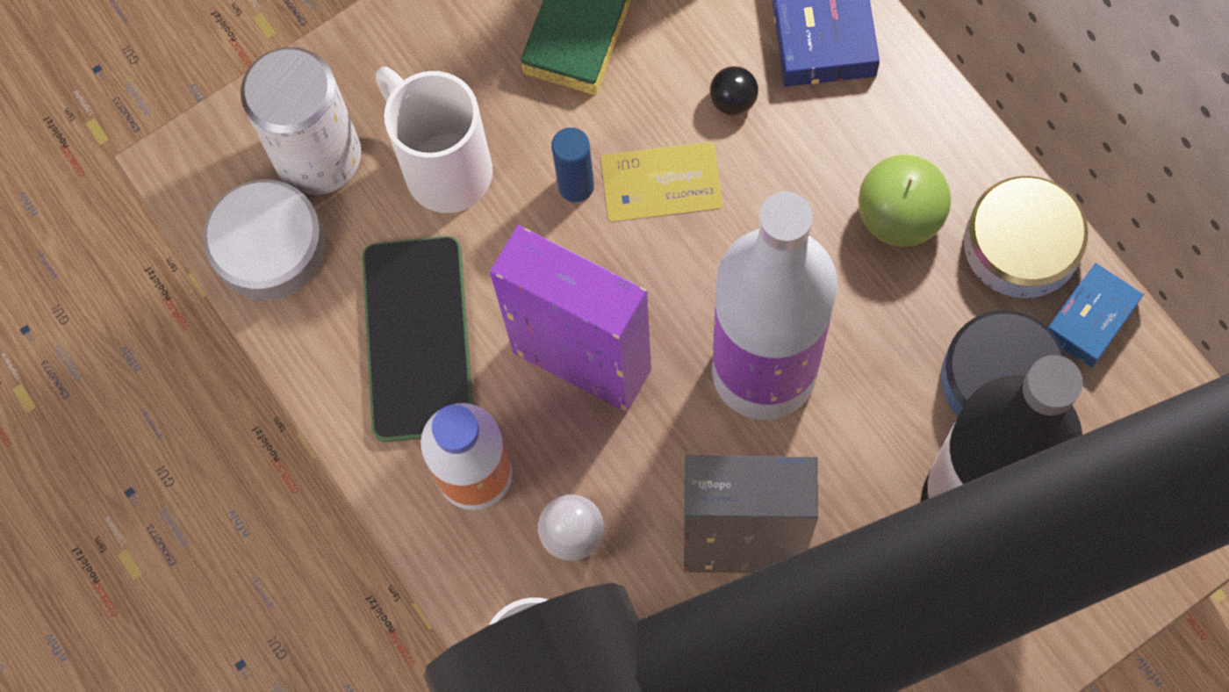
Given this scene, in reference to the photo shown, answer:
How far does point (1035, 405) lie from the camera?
1.048 meters

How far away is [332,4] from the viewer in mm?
2263

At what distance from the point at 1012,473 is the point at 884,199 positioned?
0.554 m

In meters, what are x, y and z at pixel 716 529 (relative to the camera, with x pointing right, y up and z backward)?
(0.064, -0.115, -1.184)

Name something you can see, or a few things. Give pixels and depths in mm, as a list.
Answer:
- card [661,181]: 1410 mm

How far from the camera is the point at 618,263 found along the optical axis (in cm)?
139.2

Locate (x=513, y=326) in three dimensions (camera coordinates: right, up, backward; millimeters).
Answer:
(-69, 14, -1300)

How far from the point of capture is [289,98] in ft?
4.288

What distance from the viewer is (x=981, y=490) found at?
80.3 cm

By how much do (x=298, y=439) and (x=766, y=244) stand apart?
1111mm

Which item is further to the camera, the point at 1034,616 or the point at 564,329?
the point at 564,329

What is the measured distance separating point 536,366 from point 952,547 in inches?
24.62

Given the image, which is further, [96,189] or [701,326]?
[96,189]

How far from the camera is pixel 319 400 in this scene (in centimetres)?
136.8

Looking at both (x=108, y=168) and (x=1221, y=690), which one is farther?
(x=108, y=168)

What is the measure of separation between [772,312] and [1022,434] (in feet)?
0.552

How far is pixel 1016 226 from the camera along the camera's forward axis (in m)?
1.353

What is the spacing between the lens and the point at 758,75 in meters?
1.434
